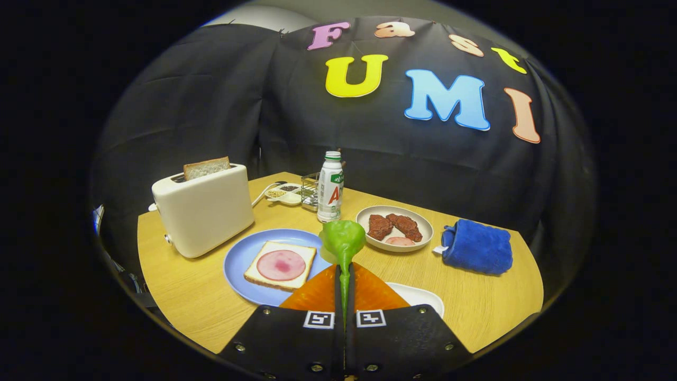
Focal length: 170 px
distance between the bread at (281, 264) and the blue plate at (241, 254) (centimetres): 8.9
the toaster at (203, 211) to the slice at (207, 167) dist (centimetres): 9.8
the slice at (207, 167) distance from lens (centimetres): 25.0
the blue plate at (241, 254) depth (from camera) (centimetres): 26.2
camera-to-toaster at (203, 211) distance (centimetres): 23.5
